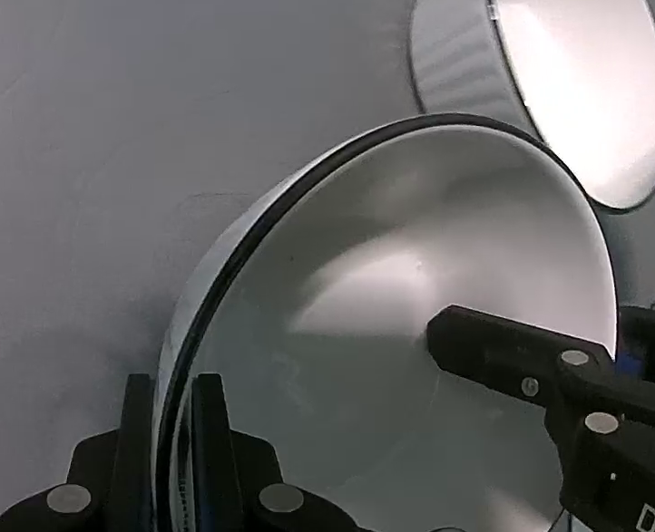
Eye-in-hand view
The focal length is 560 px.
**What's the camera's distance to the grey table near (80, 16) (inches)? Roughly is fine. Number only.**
6

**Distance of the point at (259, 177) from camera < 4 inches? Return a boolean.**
False

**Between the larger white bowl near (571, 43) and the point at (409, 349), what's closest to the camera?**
point at (409, 349)

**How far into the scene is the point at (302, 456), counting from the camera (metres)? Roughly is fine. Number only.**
0.15

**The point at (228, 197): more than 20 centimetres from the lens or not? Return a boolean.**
False

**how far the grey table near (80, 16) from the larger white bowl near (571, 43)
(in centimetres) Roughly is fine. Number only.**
20

